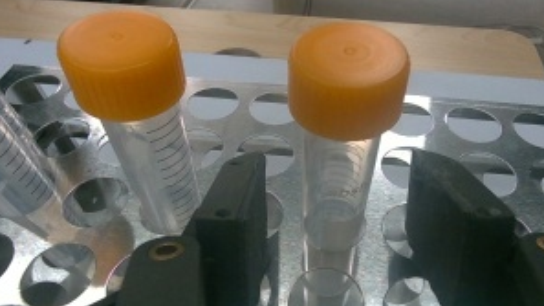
Suppose the orange cap at pixel (119, 46) is moved to where the orange-capped tube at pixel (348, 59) now sits. Which way does it go in the image, left or right?
right
Viewing this image upside down (turned, not mirrored), which side of the orange-capped tube is the orange cap at pixel (119, 46) on, right or left?
right
